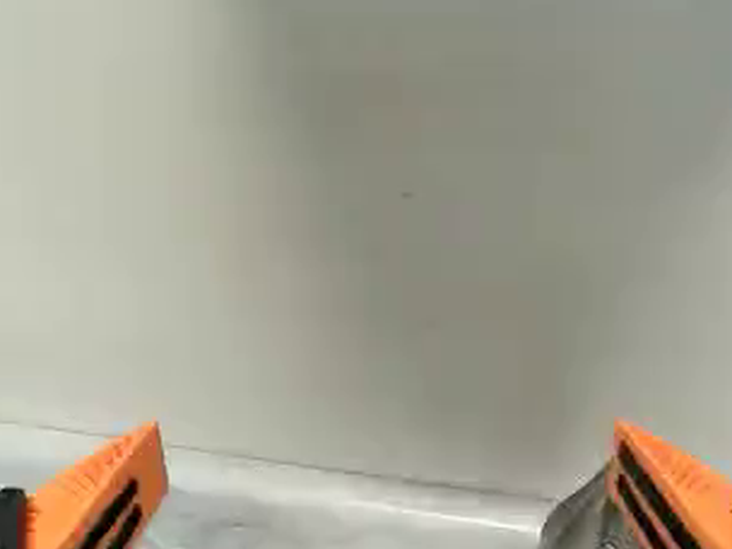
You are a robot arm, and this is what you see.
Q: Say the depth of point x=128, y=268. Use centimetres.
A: Maybe 36.2 cm.
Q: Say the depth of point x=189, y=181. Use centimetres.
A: Maybe 32.7 cm.
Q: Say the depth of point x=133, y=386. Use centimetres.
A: Maybe 40.4 cm.
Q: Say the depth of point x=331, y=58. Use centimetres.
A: Maybe 28.1 cm.
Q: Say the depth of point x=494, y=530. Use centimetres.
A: Maybe 35.3 cm.
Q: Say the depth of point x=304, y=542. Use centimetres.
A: Maybe 39.2 cm.
